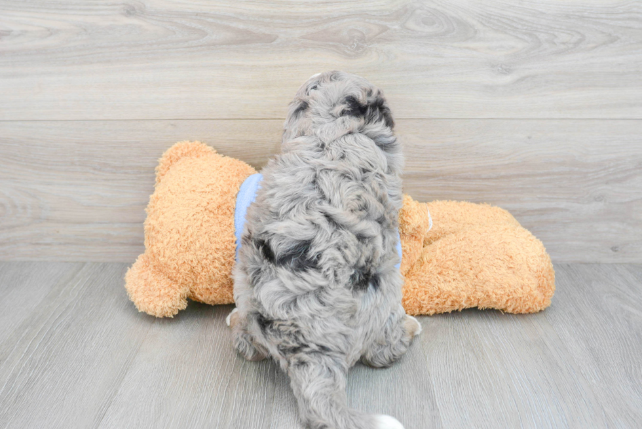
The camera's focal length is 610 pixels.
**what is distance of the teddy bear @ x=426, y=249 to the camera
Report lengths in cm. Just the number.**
63.0

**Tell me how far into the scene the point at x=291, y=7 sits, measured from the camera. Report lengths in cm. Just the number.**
59.8

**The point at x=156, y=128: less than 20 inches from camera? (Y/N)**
N

